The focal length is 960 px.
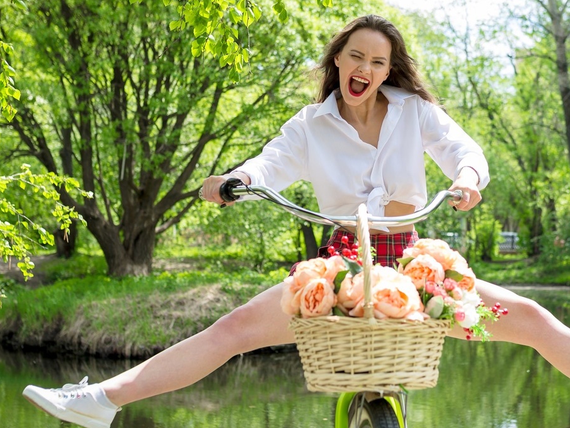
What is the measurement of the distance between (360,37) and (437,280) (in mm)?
1191

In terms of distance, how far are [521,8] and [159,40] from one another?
1412 centimetres

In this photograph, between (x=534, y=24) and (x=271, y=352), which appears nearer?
(x=271, y=352)

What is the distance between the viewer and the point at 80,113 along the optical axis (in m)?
17.4

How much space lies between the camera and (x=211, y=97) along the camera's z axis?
57.8 ft

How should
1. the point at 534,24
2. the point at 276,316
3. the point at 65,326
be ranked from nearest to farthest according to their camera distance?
1. the point at 276,316
2. the point at 65,326
3. the point at 534,24

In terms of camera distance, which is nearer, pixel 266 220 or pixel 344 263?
pixel 344 263

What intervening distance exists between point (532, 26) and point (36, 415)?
71.2 feet

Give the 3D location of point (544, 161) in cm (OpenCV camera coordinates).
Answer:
(1001, -205, 3629)

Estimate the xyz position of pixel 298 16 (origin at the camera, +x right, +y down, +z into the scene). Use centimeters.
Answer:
(23, -334, 1619)

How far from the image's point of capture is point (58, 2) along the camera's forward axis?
16341 mm

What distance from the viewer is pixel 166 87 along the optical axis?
57.3 feet

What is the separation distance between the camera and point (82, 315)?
48.6ft

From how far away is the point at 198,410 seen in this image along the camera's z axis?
10.9 m

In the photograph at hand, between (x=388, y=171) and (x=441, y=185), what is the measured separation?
2644 centimetres

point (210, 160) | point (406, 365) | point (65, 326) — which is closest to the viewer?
point (406, 365)

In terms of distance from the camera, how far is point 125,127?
16.5 metres

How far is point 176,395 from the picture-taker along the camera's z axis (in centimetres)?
1190

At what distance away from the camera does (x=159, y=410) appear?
10.9m

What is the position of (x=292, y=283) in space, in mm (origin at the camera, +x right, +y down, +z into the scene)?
(22, 191, 2629)

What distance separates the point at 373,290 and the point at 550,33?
87.8ft

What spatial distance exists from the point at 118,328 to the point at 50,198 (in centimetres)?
709
